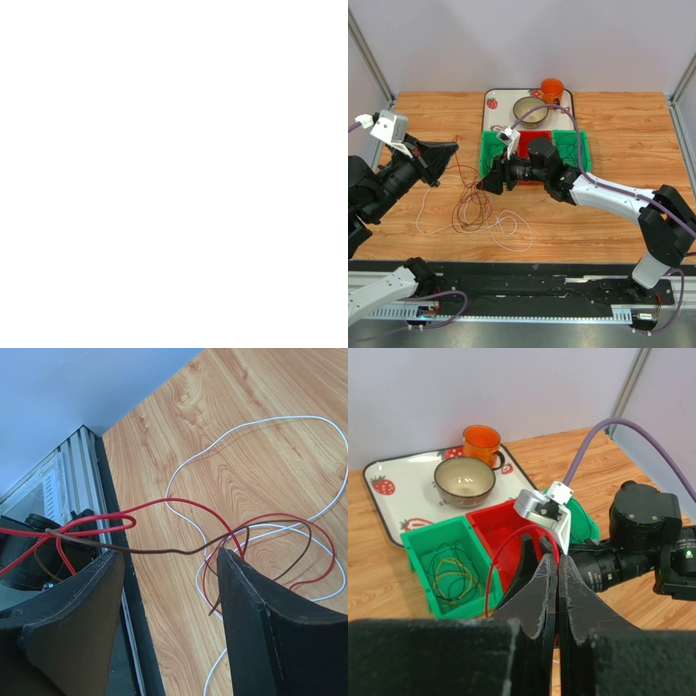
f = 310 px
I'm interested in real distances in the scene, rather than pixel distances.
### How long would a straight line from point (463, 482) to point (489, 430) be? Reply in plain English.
15.0 cm

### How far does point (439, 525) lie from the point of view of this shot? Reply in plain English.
60.0 cm or so.

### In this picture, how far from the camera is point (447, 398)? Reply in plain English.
Around 73.0 cm.

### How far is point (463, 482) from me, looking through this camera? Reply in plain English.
Close to 75.6 cm.

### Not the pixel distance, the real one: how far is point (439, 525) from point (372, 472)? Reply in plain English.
I get 26.1 cm.

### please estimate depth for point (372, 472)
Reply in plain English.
The depth is 74.5 cm.

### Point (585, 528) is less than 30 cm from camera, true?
nope

